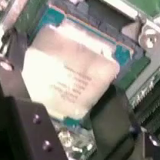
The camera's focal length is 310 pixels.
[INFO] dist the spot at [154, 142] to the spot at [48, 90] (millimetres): 56
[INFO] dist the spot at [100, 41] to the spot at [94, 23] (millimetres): 9
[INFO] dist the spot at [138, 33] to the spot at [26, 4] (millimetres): 53
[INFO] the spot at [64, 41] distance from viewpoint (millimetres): 137
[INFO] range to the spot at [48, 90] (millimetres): 148
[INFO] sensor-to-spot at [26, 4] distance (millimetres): 137
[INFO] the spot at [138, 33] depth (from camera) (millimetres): 146
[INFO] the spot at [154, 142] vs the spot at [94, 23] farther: spot at [94, 23]
